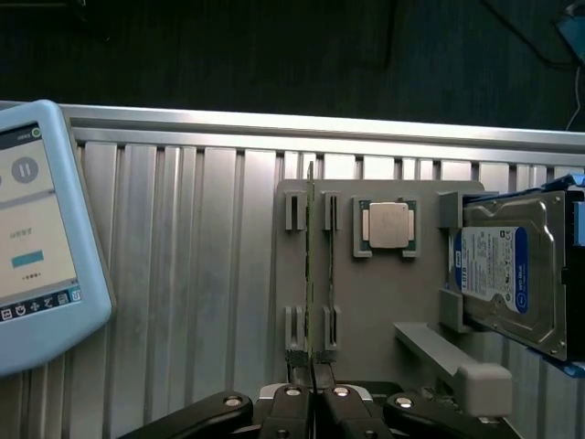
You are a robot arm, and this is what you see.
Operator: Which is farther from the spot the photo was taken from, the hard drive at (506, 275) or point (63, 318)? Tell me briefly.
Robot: Of the hard drive at (506, 275) and point (63, 318), the one sitting further away is point (63, 318).
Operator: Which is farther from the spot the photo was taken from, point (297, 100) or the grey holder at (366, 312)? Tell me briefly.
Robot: Of point (297, 100) and the grey holder at (366, 312), the one sitting further away is point (297, 100).
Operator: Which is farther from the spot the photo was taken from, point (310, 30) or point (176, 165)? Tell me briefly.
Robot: Of point (310, 30) and point (176, 165), the one sitting further away is point (310, 30).
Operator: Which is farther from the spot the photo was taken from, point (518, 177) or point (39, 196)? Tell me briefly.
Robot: Of point (518, 177) and point (39, 196), the one sitting further away is point (518, 177).
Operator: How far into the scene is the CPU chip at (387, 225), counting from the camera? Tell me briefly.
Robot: Looking through the camera, the CPU chip at (387, 225) is about 13.4 in away.
